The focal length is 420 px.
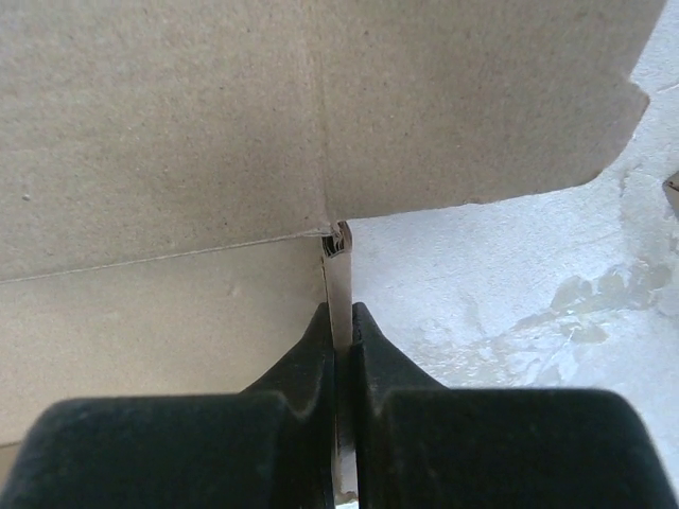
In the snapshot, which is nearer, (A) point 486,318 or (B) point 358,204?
(B) point 358,204

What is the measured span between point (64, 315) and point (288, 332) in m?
0.076

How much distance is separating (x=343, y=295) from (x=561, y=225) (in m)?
0.101

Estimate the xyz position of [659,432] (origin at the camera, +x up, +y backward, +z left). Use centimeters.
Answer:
(-10.6, -25.3, -19.2)

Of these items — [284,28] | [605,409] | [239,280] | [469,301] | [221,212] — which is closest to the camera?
[605,409]

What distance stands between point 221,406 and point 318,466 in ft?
0.112

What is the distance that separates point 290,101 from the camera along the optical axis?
78 mm

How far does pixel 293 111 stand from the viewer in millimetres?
79

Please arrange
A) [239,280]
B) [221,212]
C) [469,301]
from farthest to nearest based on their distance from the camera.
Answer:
[469,301] > [239,280] > [221,212]

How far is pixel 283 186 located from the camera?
8.8 cm

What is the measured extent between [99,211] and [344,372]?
0.066 m

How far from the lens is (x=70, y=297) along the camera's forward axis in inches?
5.35

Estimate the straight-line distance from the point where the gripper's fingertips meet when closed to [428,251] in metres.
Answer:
0.037

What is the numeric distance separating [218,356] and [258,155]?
0.099m

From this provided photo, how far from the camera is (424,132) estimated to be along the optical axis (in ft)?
0.256

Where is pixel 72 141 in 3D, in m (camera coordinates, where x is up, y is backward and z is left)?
(0.023, -0.081, 0.054)

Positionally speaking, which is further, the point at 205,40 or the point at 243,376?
the point at 243,376

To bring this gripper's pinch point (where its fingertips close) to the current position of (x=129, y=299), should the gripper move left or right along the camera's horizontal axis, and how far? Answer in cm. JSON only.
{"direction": "left", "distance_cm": 7.2}

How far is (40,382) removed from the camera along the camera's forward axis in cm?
14.7

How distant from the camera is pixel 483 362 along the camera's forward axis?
191mm

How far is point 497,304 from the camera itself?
0.174 metres

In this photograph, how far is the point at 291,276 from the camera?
14.8 cm

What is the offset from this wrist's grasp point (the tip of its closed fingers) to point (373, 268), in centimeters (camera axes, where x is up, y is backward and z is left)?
(1.3, -0.4, -1.1)

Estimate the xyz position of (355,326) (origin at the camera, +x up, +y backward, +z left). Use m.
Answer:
(-0.018, -0.113, -0.002)

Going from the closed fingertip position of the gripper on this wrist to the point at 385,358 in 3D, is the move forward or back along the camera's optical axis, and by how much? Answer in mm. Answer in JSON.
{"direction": "back", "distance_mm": 61}

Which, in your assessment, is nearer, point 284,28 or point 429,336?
point 284,28

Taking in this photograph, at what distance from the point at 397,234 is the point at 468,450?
0.120 m
